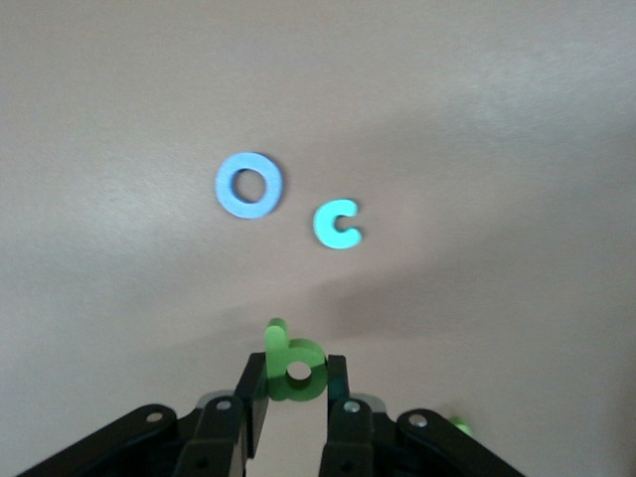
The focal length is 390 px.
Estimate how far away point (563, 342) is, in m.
0.21
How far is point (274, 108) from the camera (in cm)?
19.2
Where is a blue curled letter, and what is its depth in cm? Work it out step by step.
Location: (243, 161)
Edges: (249, 152), (249, 218)
Span in pixels = 218 − 152 = 66 px
Real span ≈ 3.2 cm
Distance = focal length × real span ÷ span in pixels = 390 × 3.2 ÷ 66 = 18.9 cm
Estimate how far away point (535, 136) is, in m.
0.19
